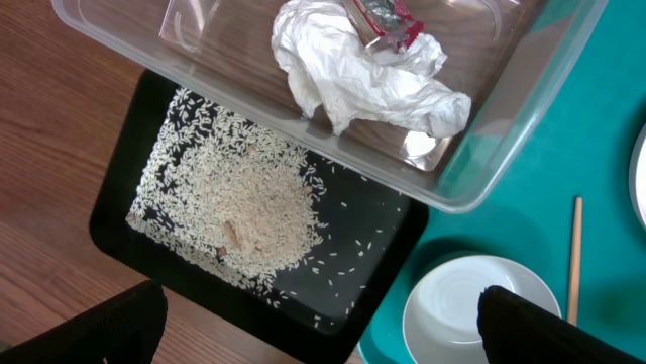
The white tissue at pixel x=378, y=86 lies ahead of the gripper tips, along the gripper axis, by 7 in.
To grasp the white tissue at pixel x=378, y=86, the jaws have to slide right.
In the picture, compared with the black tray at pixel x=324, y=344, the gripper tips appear higher.
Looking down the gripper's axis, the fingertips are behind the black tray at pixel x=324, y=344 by 6 in.
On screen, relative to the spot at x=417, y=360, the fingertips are higher.
